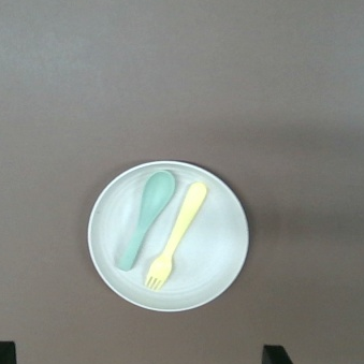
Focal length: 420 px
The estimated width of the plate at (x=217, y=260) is 20.2 centimetres.
